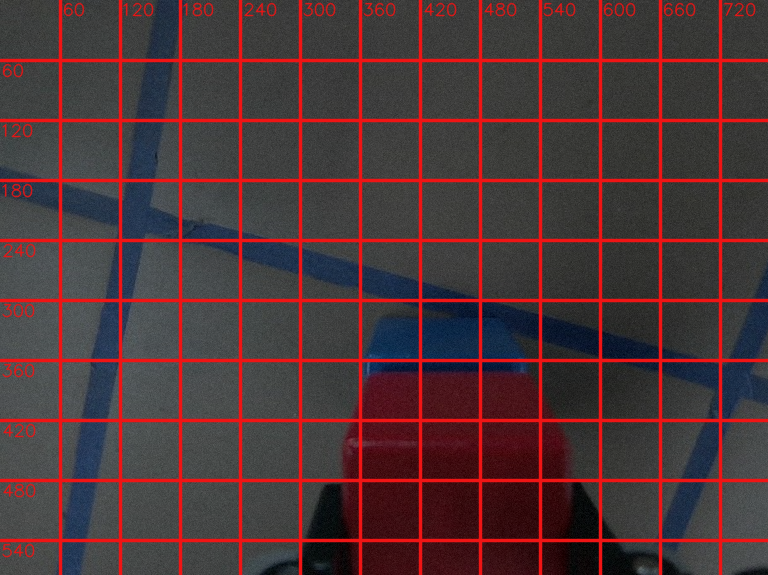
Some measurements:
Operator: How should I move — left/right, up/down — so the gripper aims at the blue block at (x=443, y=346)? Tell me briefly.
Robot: I'd say 0mm left and 40mm up.
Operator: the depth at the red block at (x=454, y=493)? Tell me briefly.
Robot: It's 131mm away.
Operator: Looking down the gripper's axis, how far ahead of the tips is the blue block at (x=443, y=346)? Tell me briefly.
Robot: 31mm more.
